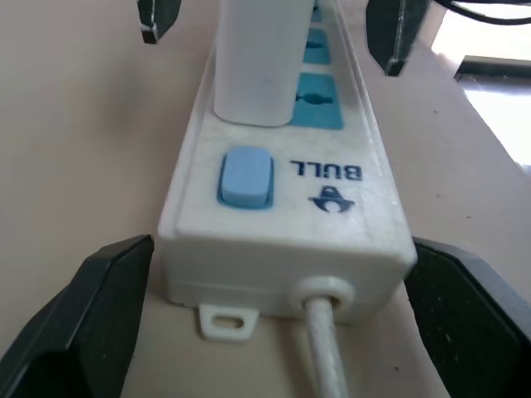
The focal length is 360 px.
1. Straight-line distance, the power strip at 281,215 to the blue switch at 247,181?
11 mm
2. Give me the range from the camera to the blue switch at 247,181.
81 mm
